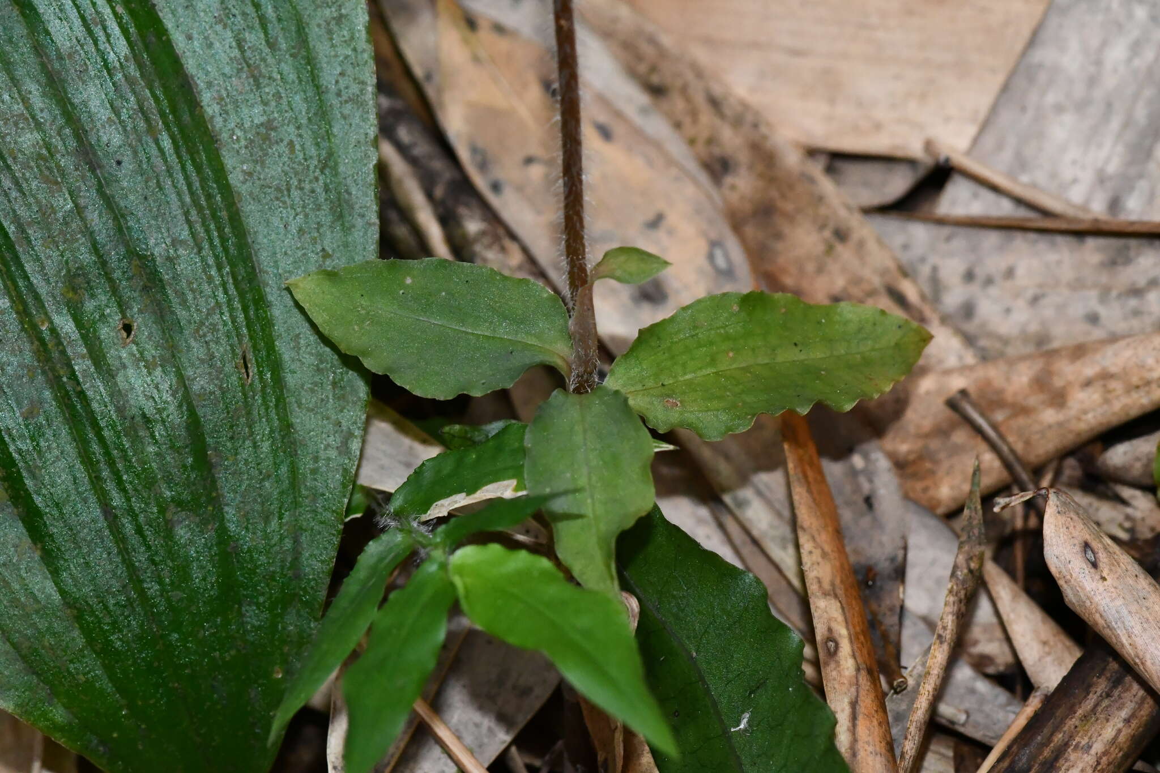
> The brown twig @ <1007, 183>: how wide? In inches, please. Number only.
0.1
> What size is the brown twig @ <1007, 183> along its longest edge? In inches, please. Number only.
1.0
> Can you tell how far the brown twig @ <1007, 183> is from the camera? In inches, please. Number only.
7.5
